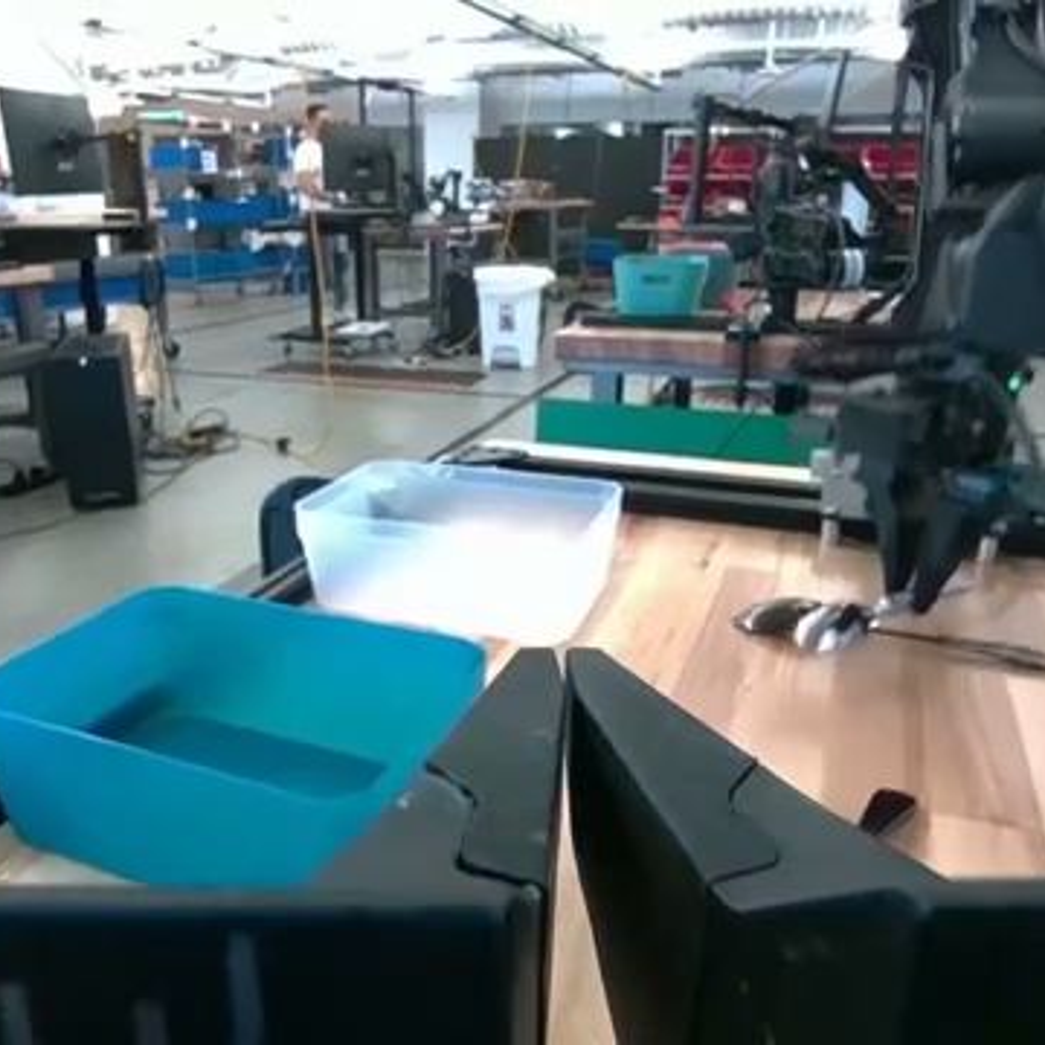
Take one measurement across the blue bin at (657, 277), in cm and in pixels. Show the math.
Actual size ≈ 17.4 cm
Edge pixels: (616, 284), (703, 284)
Size in the image = 703 - 616 = 87 px
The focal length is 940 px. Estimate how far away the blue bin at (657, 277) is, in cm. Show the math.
Distance from the camera = focal length × actual size / size in the image = 940 × 17.4 / 87 = 188.0 cm
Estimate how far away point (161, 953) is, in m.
0.035
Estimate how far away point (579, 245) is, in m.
5.042
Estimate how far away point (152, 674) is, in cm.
46.9
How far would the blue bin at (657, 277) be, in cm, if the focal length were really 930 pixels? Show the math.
Distance from the camera = focal length × actual size / size in the image = 930 × 17.4 / 87 = 186.0 cm
